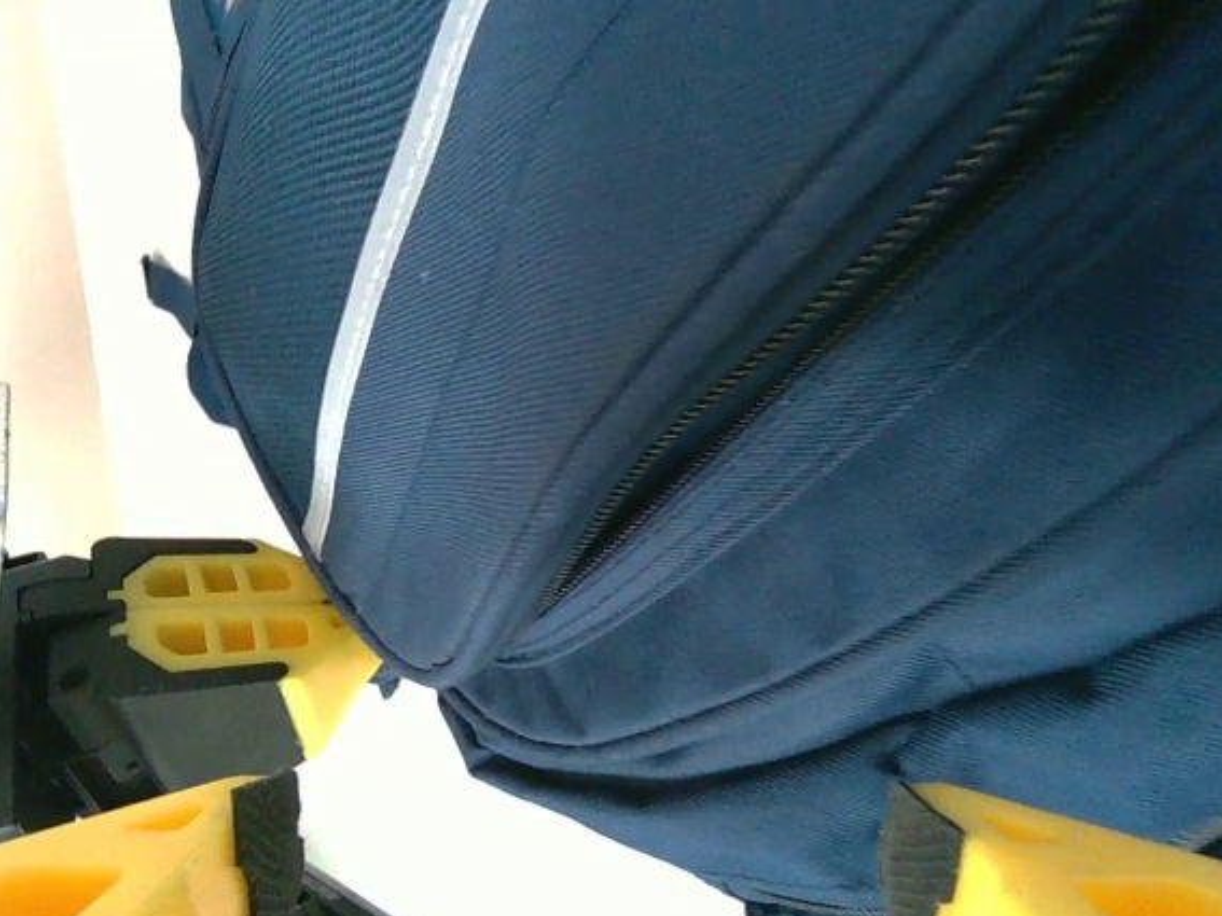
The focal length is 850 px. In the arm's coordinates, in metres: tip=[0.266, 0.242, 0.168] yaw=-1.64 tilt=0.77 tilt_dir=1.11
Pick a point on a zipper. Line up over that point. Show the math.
Zipper: at (1117, 42)
Going straight down, the gripper lands at: (828, 676)
Error right in the picture ≈ 0.035 m
Error up in the picture ≈ 0.081 m
Picture right, in the arm's axes = (cos(yaw), sin(yaw)) = (cos(-1.64), sin(-1.64)) = (-0.069, -0.998)
Picture up, in the arm's axes = (-sin(yaw), cos(yaw)) = (0.998, -0.069)
Move = error right × picture right + error up × picture up = 0.035 × (-0.069, -0.998) + 0.081 × (0.998, -0.069) = (0.078, -0.041) m
Target = tip + move = (0.266, 0.242) + (0.078, -0.041) = (0.344, 0.201) m
Length of the move = √(0.078² + (-0.041)²) = 0.088 m
Lined up before moving (within 0.02 m)? 0.088 ≥ 0.02, so no
